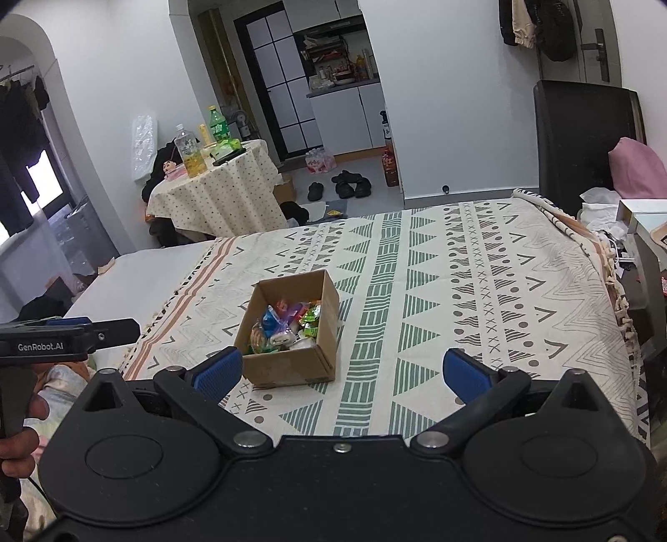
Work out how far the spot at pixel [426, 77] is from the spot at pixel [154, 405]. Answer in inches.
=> 69.8
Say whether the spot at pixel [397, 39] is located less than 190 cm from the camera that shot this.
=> Yep.
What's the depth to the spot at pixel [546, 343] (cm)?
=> 42.6
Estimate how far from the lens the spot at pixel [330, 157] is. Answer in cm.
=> 281.6
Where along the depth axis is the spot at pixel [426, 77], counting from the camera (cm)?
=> 137.7
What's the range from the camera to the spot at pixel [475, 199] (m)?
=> 1.707
